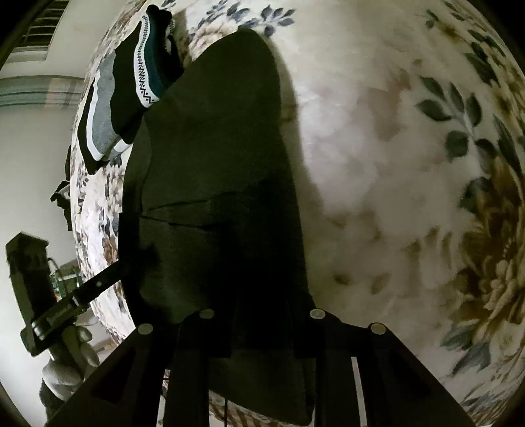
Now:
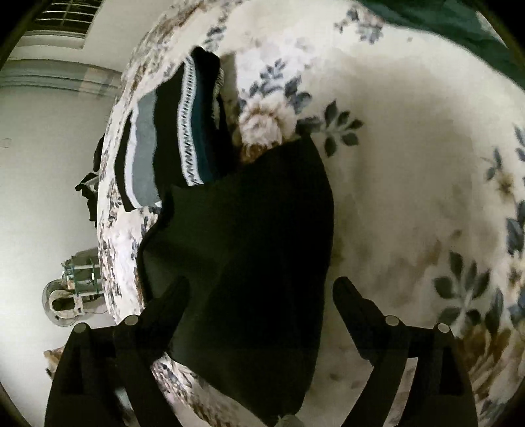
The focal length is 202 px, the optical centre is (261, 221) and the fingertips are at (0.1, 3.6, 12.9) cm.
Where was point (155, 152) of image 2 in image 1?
[112, 95]
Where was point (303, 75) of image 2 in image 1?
[241, 1]
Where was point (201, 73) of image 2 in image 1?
[155, 20]
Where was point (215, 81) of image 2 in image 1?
[167, 25]
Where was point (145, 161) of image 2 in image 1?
[103, 107]
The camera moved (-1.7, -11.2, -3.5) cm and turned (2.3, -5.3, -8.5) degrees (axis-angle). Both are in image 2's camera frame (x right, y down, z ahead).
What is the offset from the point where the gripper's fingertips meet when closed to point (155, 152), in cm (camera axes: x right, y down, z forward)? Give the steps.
Same point in image 1: (112, 95)
Lens distortion: too large to triangulate
Estimated depth ≈ 25.7 cm
Right of the camera ≈ -15.7 cm
Down from the camera ≈ -10.2 cm
From the fingertips = (right, down, depth) - fingertips = (-15.7, -10.2, 25.7) - (0.1, 3.6, 12.9) = (-15.8, -13.8, 12.8) cm
Between the fingers? no
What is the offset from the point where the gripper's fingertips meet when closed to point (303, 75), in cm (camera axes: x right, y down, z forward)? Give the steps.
Same point in image 1: (241, 1)
Lens distortion: too large to triangulate
Estimated depth ≈ 18.1 cm
Right of the camera ≈ 4.8 cm
Down from the camera ≈ -16.5 cm
From the fingertips = (right, down, depth) - fingertips = (4.8, -16.5, 18.1) - (0.1, 3.6, 12.9) = (4.7, -20.1, 5.2) cm
Between the fingers? no
